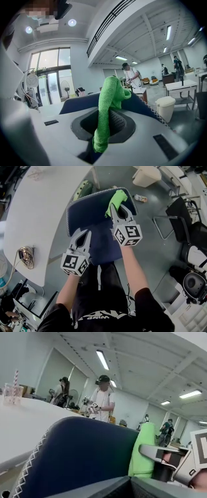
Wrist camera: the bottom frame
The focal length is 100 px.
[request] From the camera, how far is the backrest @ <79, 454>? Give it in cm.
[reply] 15.9
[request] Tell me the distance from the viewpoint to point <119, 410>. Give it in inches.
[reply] 206.1
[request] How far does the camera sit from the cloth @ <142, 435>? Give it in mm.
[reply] 248
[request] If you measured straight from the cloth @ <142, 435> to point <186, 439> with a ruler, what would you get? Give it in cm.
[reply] 575.1
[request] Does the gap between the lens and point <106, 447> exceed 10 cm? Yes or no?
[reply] Yes
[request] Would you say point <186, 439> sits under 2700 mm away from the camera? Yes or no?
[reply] No
